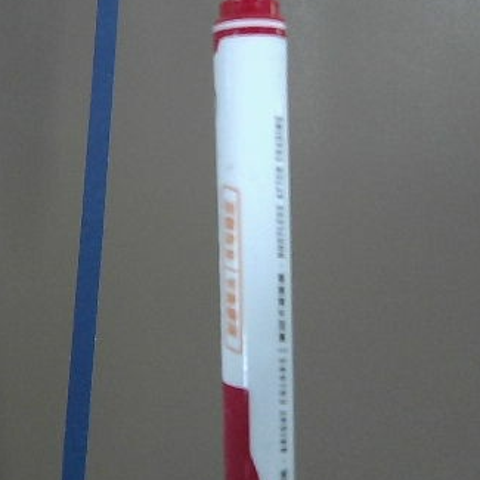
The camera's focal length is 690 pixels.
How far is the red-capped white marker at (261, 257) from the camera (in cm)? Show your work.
Physical size ≈ 1.4 cm
Edges: (219, 259), (289, 257)
Size in the image = √((289 − 219)² + (259 − 257)²) = 70 px
Distance from the camera = focal length × physical size / size in the image = 690 × 1.4 / 70 = 13.8 cm
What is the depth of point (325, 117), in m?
0.344
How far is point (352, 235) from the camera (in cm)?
33.7
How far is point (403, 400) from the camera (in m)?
0.329
